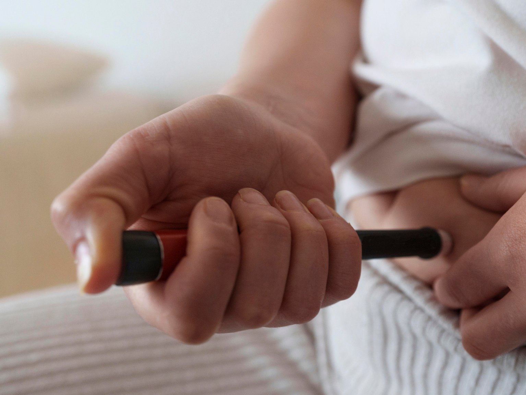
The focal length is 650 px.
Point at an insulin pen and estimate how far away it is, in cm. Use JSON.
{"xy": [174, 242], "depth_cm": 28.1}
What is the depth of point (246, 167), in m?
0.359
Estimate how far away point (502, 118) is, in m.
0.389
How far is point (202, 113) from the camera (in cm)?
34.1
